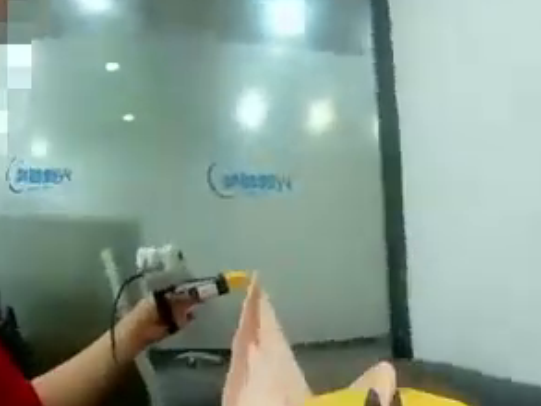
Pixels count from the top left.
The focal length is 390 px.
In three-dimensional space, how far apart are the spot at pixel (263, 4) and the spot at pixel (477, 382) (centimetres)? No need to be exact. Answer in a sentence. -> My estimate is 131 cm.
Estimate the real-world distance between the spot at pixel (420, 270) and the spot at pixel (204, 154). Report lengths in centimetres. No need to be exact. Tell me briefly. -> 71 cm
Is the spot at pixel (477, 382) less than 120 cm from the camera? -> Yes
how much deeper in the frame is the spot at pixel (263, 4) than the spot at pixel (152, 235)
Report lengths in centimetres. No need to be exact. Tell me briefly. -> About 18 cm further away.
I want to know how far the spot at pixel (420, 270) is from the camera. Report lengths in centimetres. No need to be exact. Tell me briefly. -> 105 cm or so.
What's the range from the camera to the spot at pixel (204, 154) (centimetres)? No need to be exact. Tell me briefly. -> Roughly 112 cm.
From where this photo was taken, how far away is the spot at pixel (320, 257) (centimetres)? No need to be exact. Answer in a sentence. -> Its depth is about 113 cm.
